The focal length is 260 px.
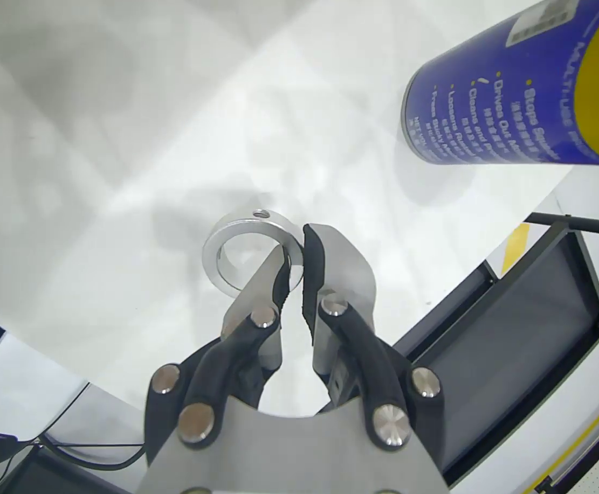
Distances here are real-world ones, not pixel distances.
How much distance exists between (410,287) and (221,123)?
6.52 inches

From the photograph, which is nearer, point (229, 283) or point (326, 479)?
point (326, 479)

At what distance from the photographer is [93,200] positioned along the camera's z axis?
0.464ft

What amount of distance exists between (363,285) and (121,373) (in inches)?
7.13

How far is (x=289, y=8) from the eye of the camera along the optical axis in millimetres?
129

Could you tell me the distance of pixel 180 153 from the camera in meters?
0.141

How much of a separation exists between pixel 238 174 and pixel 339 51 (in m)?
0.089

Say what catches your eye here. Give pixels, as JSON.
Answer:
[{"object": "small silver metal ring", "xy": [246, 247]}]

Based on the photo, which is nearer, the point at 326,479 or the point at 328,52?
the point at 326,479

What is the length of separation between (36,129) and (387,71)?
0.195m

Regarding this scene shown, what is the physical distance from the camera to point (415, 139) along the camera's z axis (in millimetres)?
150

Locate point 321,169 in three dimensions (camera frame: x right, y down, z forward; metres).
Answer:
(0.012, -0.046, 0.154)

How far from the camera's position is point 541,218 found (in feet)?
1.651

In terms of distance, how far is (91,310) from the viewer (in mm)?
159

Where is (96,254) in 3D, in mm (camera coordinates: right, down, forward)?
(-121, 4, 150)

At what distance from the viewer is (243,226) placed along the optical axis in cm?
12.1

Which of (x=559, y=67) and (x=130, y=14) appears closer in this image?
(x=559, y=67)

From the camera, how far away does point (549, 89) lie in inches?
2.86
